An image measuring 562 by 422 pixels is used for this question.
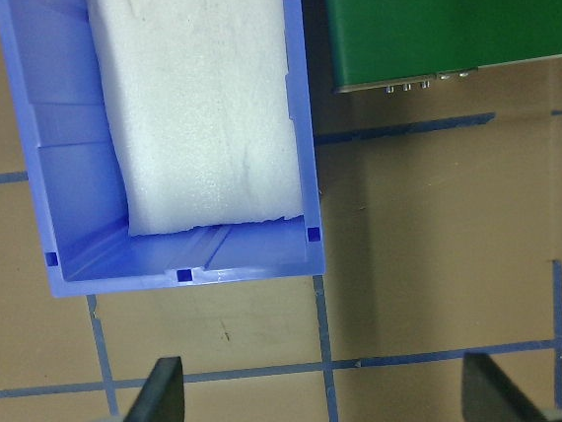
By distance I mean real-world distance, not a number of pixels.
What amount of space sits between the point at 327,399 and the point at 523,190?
30.5cm

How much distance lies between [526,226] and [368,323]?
190 millimetres

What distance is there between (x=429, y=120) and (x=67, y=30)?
0.331 metres

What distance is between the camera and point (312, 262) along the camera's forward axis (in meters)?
0.326

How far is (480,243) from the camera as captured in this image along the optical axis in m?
0.466

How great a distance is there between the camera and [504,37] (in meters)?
0.354

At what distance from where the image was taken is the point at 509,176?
448 mm

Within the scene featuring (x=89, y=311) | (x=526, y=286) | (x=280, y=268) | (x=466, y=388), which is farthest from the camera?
(x=89, y=311)

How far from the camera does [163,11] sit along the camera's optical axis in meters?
0.396

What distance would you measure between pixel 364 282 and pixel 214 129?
21.9 cm

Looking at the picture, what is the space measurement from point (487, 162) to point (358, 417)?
31.2 cm

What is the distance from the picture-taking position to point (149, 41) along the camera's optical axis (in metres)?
0.402

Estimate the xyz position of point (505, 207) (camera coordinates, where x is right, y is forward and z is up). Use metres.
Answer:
(0.225, 0.456, 0.003)

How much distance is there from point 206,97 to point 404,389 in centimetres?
37.6

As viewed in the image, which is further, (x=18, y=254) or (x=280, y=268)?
(x=18, y=254)

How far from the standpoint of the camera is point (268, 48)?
1.304 ft

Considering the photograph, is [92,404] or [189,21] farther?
[92,404]

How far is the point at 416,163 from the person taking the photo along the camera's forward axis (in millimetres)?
449

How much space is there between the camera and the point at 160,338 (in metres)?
0.508

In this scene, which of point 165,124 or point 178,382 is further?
point 165,124

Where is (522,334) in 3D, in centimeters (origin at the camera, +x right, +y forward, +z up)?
(25.8, 48.8, -13.2)

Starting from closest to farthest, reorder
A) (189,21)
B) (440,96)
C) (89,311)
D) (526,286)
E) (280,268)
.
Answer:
1. (280,268)
2. (189,21)
3. (440,96)
4. (526,286)
5. (89,311)

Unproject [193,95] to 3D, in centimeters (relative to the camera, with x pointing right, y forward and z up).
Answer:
(-7.8, 41.1, 10.4)
